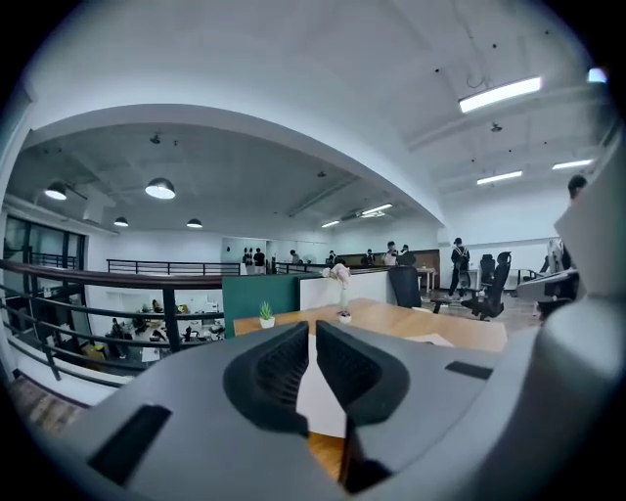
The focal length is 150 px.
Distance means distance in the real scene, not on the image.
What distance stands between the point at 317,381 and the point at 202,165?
15.377ft

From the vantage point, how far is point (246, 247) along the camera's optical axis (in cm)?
563.8

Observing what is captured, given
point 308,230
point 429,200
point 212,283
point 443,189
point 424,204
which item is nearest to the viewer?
point 212,283

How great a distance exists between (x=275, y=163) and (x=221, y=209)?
315.9 centimetres

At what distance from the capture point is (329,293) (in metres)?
1.022

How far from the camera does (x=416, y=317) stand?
0.692m

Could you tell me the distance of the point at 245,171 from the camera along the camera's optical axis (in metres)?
3.593

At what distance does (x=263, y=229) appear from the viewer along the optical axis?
591.0 centimetres

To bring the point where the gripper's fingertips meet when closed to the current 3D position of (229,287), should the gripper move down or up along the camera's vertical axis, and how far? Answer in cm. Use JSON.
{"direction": "down", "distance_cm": 15.4}

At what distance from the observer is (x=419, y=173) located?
2.766 meters

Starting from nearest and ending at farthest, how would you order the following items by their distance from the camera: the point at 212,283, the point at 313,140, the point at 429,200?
the point at 212,283, the point at 313,140, the point at 429,200

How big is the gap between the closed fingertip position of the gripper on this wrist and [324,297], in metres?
0.934

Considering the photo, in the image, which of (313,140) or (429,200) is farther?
(429,200)

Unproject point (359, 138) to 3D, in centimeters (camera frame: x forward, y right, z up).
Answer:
(156.7, 60.4, 141.3)

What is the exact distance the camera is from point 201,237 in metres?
4.846

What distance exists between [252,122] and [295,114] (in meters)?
0.424

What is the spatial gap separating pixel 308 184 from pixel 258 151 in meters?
1.922

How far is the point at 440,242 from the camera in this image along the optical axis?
4.011 meters

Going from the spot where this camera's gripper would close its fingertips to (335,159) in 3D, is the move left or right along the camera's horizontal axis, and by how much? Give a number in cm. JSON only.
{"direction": "right", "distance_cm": 24.6}

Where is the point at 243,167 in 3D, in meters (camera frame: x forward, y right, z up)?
(3.410, -1.820, 2.166)

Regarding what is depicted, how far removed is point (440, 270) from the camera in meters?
4.053

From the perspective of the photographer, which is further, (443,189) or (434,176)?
(443,189)

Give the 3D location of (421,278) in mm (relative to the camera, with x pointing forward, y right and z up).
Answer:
(4553, 3926, -1042)

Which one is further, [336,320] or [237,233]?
[237,233]

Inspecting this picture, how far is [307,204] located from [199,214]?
421.1 cm

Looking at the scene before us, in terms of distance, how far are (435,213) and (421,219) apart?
1.694 metres

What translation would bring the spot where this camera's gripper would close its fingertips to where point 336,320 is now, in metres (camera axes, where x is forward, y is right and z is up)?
(0.628, 0.126, -0.327)
